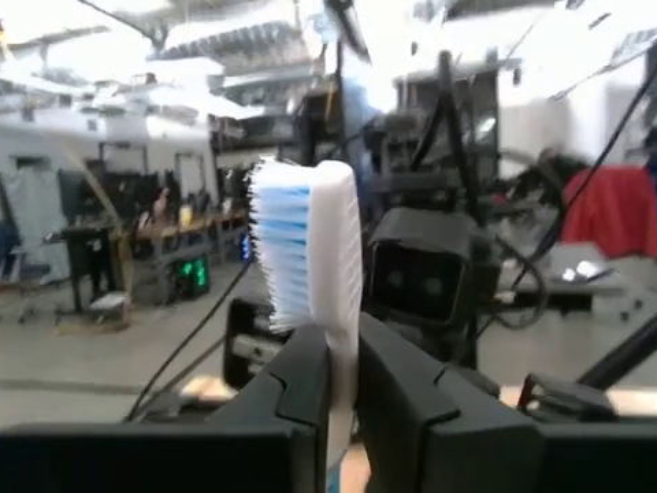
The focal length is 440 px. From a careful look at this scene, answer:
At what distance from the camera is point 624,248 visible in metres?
3.395

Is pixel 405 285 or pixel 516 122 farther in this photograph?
pixel 516 122

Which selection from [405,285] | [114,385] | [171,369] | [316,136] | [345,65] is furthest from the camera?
[171,369]

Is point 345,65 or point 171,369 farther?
point 171,369

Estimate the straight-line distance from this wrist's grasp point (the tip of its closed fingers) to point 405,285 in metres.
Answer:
0.129

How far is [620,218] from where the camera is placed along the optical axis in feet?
11.065

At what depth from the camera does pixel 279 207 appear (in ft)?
0.292

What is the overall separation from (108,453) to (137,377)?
3.273m

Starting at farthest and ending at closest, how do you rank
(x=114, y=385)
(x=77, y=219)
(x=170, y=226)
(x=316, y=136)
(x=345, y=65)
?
(x=170, y=226), (x=77, y=219), (x=114, y=385), (x=316, y=136), (x=345, y=65)

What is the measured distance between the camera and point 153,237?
4662mm

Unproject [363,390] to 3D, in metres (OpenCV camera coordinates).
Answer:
(0.007, 0.029, 0.090)

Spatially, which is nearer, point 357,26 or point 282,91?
point 357,26

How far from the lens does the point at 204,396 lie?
685 mm

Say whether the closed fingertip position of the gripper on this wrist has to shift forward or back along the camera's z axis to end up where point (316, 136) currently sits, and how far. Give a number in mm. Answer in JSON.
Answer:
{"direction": "forward", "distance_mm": 1162}

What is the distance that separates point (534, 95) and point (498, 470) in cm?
564.3

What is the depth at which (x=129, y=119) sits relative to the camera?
5.439 m

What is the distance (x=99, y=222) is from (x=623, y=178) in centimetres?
452.4

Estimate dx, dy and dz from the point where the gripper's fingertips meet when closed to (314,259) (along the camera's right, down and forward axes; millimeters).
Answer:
(-5, -18, -23)

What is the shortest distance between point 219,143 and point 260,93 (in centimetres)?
83.5

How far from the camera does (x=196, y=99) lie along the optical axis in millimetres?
5596

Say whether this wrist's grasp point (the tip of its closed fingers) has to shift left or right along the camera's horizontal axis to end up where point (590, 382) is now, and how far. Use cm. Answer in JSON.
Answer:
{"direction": "right", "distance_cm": 29.2}

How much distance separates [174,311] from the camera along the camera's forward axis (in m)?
4.396

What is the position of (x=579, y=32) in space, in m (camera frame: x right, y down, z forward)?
(2.600, -2.227, 4.794)

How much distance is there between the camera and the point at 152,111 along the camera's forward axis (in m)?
5.493

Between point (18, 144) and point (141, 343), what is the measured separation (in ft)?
11.400

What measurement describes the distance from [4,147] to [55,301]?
2.167 metres

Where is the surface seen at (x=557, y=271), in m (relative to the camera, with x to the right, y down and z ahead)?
(0.562, 0.063, 1.131)
